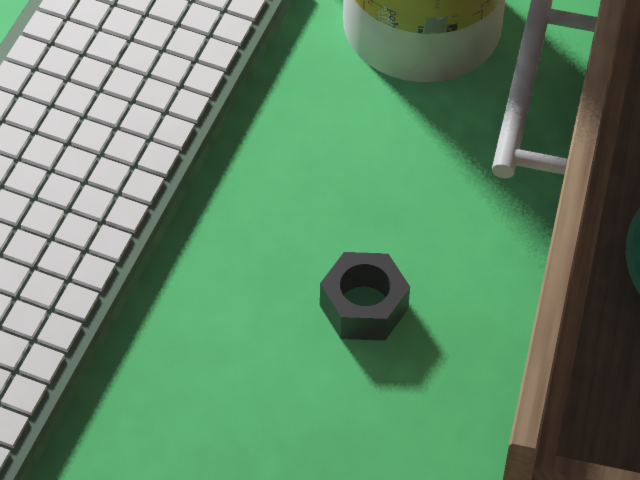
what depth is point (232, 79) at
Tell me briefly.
From where the picture was taken, point (232, 79) is about 1.085 m away.

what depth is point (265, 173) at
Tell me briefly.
From where the picture was taken, point (265, 173) is about 1.068 m away.

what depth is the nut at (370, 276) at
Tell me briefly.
From where the picture was taken, the nut at (370, 276) is about 1.019 m away.

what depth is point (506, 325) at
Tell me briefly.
From where the picture was taken, point (506, 325) is about 1.016 m away.

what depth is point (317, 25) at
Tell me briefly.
From where the picture was taken, point (317, 25) is about 1.126 m away.

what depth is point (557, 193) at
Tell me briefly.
From where the picture was taken, point (557, 193) is about 1.062 m away.

